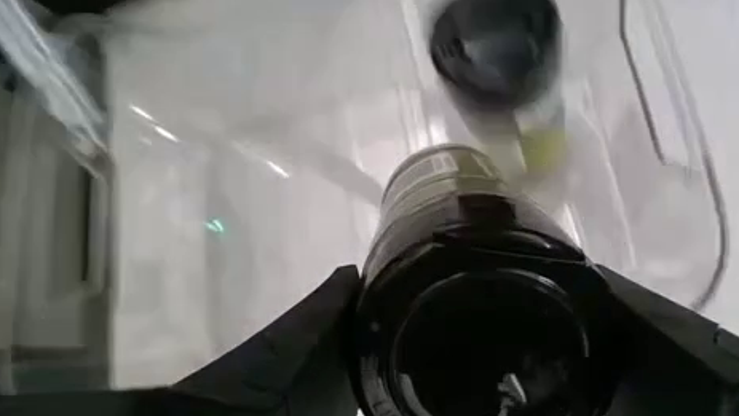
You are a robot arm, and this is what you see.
Give the depth of the point at (x=115, y=222) relative to the camera. (in metres) Digits only. 0.358
I want to know how far the point at (x=522, y=405) is from the camera. (in metres) Digits only. 0.082
What's the z-distance of the point at (x=369, y=192) from the camera in metres? Digits only. 0.293
Please report the distance between the lens and the point at (x=43, y=198). (in metres) Digits only. 0.383
